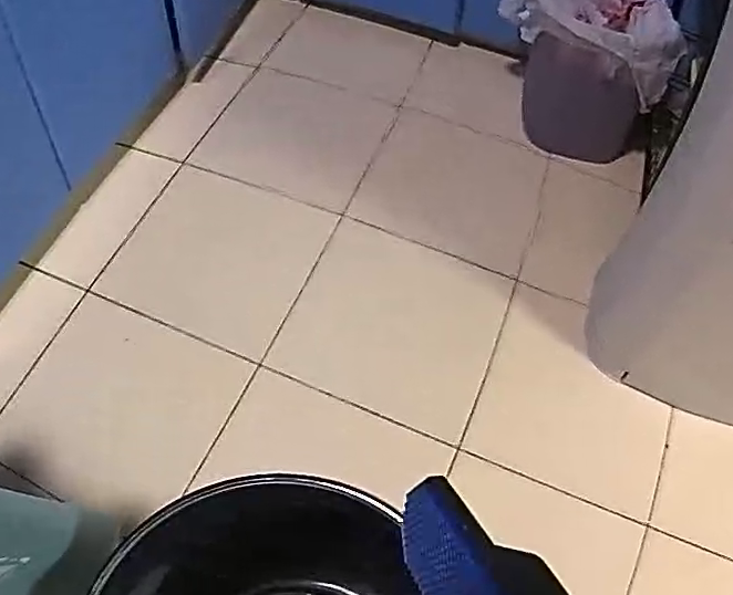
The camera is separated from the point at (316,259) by 102 centimetres.
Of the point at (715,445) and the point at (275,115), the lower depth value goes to the point at (715,445).
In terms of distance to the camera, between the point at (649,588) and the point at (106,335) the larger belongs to the point at (106,335).
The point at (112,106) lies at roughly 102 centimetres from the camera.
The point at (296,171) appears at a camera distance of 111 centimetres.
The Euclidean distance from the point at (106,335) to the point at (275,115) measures 52 centimetres.
